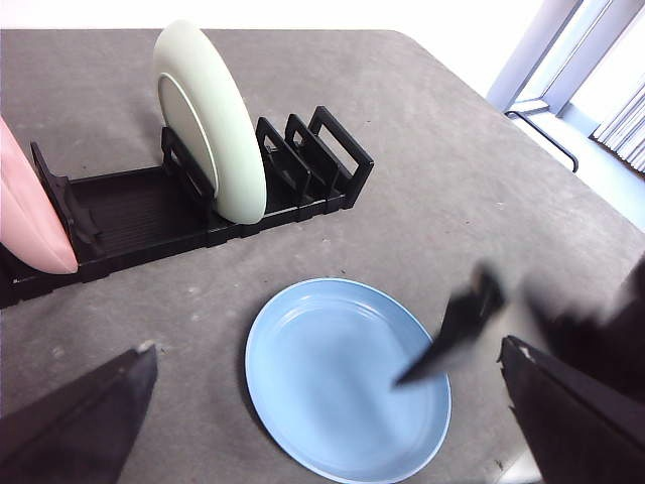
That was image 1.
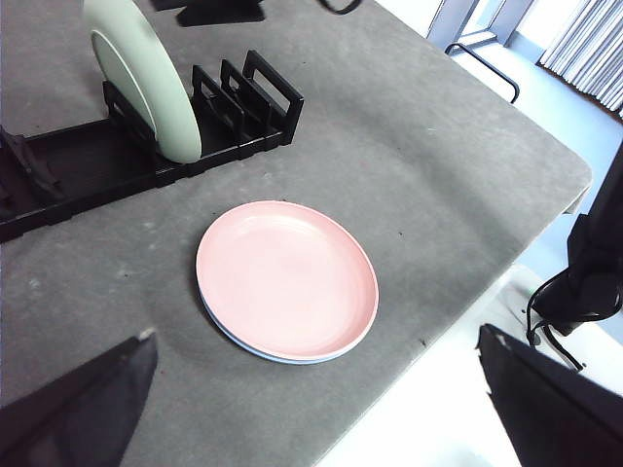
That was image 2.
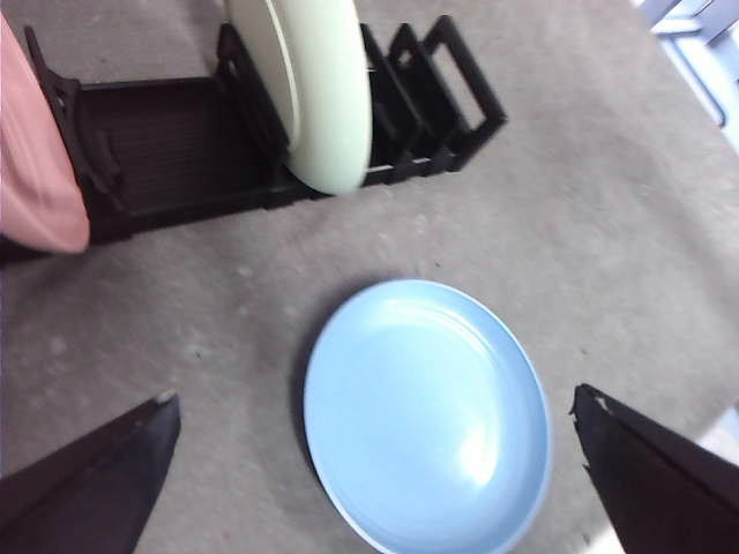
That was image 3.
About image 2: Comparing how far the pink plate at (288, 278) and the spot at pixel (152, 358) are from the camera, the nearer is the spot at pixel (152, 358).
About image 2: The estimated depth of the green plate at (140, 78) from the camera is 0.411 m.
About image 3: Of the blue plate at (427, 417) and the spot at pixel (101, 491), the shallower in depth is the spot at pixel (101, 491).
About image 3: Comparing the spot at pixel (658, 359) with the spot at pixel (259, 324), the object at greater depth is the spot at pixel (658, 359).
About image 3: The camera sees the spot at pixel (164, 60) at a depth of 0.429 m.
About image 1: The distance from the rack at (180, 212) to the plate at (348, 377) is 0.251 m.
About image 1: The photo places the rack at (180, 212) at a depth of 0.501 m.
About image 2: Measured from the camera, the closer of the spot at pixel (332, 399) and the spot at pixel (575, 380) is the spot at pixel (575, 380).
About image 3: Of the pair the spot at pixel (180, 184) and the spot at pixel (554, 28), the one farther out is the spot at pixel (554, 28).
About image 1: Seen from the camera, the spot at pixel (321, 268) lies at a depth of 0.526 m.
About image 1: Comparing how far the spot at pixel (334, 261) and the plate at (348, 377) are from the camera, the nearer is the plate at (348, 377).
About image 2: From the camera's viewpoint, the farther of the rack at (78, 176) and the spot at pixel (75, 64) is the spot at pixel (75, 64).
